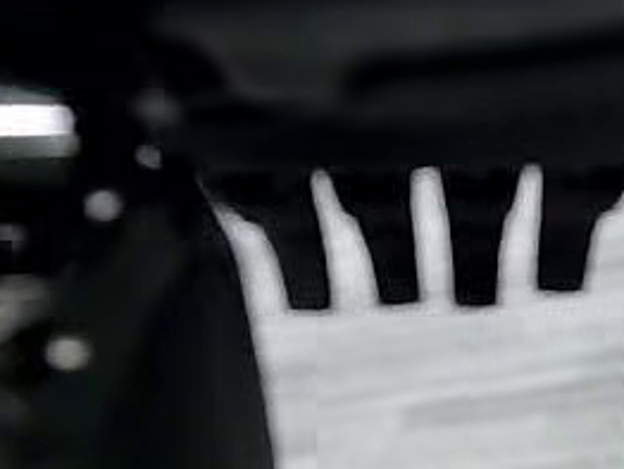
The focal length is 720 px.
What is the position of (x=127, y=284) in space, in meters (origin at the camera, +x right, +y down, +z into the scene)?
(-0.018, 0.005, 0.078)

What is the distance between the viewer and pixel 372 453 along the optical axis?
0.708 metres

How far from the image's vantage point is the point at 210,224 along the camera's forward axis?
8.6cm

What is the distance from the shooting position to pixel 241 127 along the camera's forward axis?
73 millimetres

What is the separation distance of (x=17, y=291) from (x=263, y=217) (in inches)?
1.67

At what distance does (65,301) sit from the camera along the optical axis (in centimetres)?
7.4

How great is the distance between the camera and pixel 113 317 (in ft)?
0.251

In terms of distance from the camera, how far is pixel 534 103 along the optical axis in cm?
6.8

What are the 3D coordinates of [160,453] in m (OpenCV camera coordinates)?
(-0.016, 0.024, 0.082)

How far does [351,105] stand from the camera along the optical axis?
0.229 ft

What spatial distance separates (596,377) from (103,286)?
62.9 centimetres

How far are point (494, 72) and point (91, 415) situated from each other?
51 mm

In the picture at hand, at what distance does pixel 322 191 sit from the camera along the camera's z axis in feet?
0.368

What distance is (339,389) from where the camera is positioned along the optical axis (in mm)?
750

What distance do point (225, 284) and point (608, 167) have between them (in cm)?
5.5

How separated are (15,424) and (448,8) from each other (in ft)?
0.178

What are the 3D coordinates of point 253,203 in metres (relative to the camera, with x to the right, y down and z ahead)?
(-0.008, -0.004, 0.104)

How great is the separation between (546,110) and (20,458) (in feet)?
0.197
